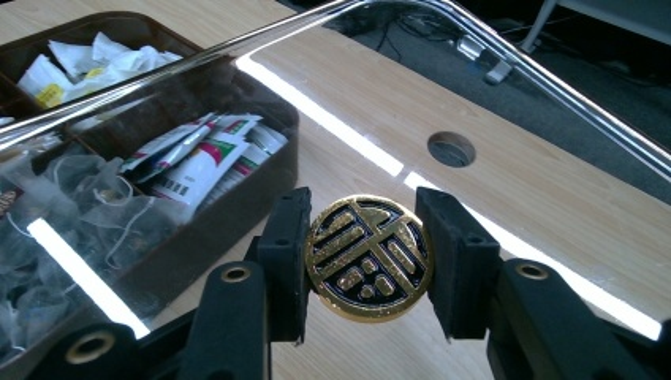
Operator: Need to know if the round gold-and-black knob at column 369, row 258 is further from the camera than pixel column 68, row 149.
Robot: No
